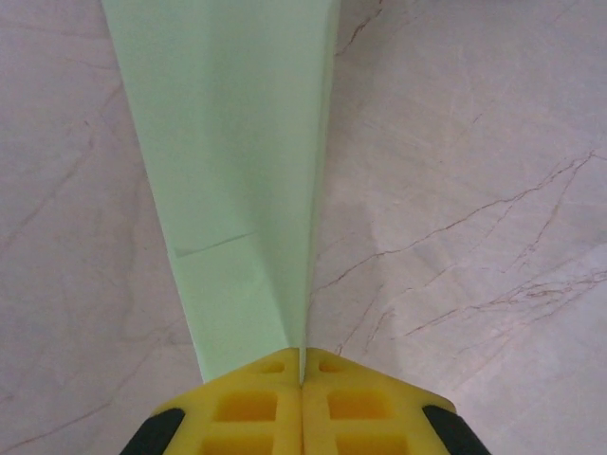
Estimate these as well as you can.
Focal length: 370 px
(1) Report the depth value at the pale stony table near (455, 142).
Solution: Approximately 11.7 cm.
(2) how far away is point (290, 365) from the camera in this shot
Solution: Approximately 8.0 cm.
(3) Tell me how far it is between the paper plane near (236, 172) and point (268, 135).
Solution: Approximately 1.5 cm.
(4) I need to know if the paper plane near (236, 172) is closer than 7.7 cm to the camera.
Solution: No.
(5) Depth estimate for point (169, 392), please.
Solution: Approximately 10.1 cm.
